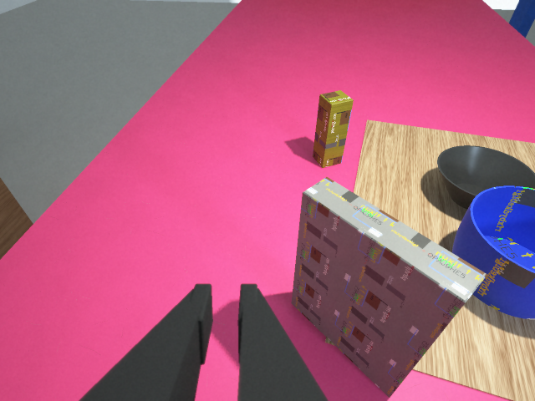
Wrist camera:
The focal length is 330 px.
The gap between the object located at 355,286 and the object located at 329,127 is 8.9 in.
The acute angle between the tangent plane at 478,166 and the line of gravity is 34°.
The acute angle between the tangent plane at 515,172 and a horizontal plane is 58°.
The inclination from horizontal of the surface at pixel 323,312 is 90°.
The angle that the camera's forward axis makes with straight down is 47°.
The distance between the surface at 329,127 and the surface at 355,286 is 11.4 in.
